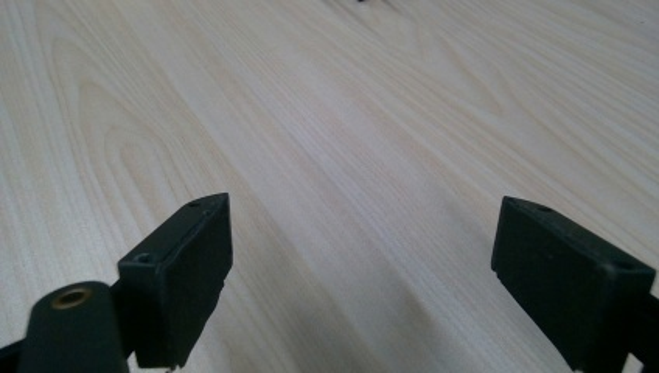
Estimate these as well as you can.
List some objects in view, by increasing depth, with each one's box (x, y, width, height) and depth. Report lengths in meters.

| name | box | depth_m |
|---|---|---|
| small black object | [0, 194, 233, 179] | 0.079 |
| small black object | [491, 197, 168, 176] | 0.082 |

